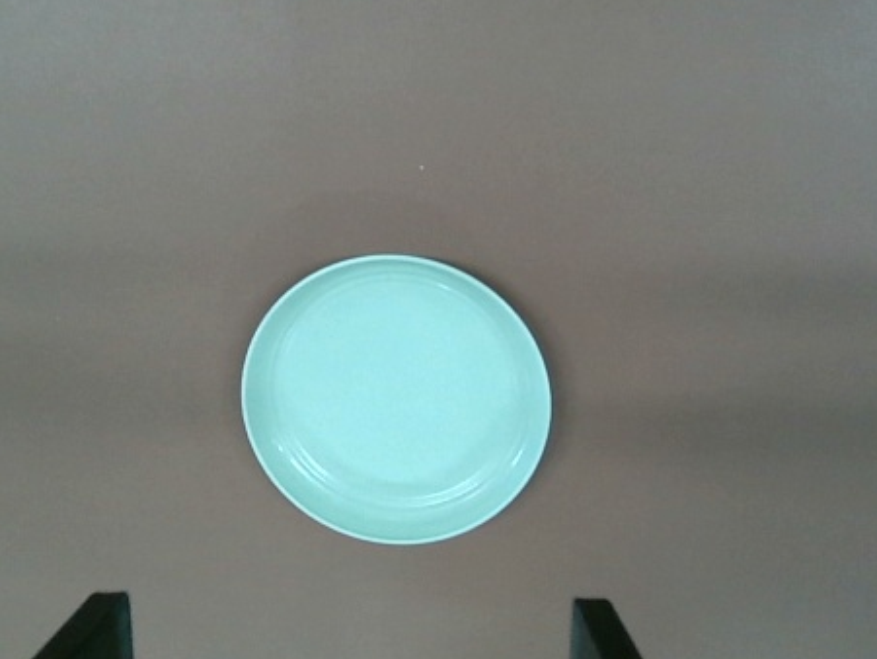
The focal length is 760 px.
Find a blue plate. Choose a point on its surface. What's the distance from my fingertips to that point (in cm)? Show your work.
Where the fingertips would meet: pixel (358, 615), depth ≈ 16.4 cm
Blue plate: pixel (396, 387), depth ≈ 49.8 cm
Ahead = object depth - fingertip depth = 49.8 - 16.4 = 33.4 cm
Right of the fingertips ≈ 0.3 cm
Down from the fingertips ≈ -2.9 cm
Straight-line distance = √(ahead² + right² + down²) = √(33.4² + 0.3² + (-2.9)²) = 33.5 cm
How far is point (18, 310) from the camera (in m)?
0.52
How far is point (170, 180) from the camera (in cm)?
47.7
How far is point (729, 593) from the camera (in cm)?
52.1
